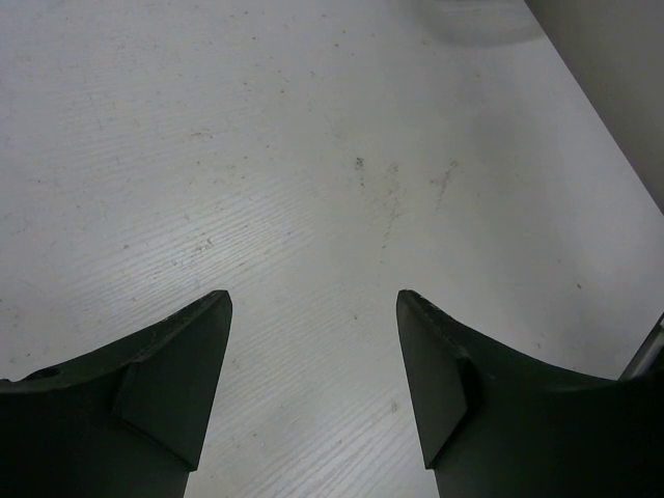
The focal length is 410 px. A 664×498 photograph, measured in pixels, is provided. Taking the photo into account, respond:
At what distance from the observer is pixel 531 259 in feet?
1.17

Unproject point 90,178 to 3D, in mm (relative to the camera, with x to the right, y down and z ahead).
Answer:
(-126, -41, 217)

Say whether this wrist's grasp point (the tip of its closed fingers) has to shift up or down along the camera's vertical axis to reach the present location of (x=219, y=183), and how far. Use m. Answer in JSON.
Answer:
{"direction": "up", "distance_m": 0.061}

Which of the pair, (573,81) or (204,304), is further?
(573,81)

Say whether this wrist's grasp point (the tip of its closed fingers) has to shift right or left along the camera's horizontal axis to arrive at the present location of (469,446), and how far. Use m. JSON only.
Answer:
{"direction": "right", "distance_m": 0.032}

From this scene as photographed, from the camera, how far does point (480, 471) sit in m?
0.07

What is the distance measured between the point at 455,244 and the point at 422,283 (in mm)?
52

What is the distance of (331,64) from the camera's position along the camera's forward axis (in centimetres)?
32.2

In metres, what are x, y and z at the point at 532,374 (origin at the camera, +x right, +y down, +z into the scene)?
(0.036, 0.021, 0.070)

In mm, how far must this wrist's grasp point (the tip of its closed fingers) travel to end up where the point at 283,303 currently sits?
97

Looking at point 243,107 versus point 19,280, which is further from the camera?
point 243,107

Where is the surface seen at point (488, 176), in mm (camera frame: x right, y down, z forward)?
(148, -71, 365)

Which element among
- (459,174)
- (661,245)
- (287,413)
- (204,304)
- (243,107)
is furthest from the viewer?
(661,245)

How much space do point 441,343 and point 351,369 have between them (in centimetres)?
16.4

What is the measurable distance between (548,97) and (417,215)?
0.28 meters

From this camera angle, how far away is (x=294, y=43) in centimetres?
31.3

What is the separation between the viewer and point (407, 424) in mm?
254

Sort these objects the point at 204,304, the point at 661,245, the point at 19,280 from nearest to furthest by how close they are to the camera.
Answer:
1. the point at 204,304
2. the point at 19,280
3. the point at 661,245

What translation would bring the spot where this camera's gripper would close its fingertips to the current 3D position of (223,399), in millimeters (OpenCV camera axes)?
(-48, 60, 63)

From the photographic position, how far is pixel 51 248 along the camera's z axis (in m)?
0.20

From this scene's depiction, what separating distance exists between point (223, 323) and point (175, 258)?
0.312 ft

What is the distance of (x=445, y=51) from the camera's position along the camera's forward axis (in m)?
0.40

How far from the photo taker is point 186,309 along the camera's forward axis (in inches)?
4.82

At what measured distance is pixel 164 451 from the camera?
0.300 ft

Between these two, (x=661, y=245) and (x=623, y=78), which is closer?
(x=661, y=245)

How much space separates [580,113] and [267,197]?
0.43 m

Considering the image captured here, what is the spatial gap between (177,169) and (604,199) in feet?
1.46
